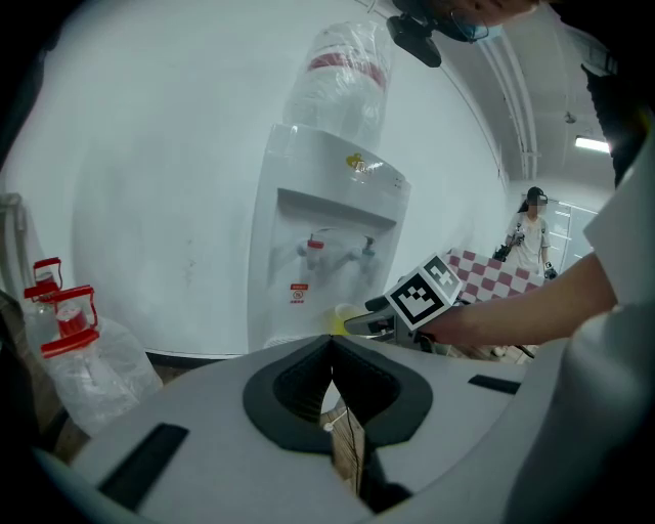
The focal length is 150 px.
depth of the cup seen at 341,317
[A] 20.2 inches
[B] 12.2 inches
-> B
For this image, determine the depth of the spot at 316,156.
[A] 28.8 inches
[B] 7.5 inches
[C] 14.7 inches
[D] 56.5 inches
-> B
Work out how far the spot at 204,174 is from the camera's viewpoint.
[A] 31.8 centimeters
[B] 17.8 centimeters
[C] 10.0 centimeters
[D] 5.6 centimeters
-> A
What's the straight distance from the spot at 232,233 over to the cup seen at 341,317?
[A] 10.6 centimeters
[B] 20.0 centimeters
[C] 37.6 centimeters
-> C
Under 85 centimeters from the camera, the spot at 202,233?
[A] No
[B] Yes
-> B
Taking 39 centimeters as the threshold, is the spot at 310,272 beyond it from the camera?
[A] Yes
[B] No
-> B
